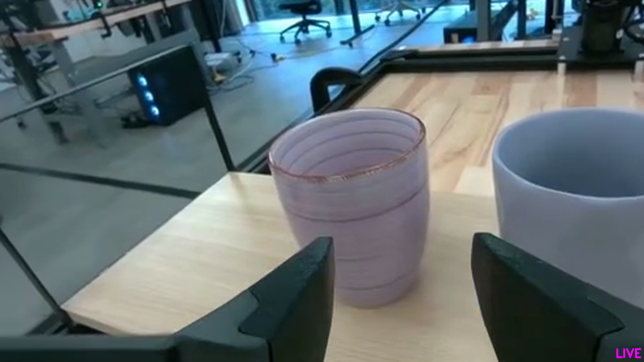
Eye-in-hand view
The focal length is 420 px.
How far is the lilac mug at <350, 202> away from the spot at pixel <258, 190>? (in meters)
0.234 m.
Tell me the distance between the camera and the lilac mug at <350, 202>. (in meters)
0.205 m.
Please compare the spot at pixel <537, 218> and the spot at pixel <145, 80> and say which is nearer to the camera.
The spot at pixel <537, 218>.
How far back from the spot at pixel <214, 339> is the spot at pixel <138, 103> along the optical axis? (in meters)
3.570 m.
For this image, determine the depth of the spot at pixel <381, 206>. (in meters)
0.209 m.
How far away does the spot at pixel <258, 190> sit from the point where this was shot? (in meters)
0.426 m.
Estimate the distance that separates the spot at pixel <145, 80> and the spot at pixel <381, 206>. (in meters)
3.382 m.
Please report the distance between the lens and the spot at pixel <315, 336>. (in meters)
0.084 m.
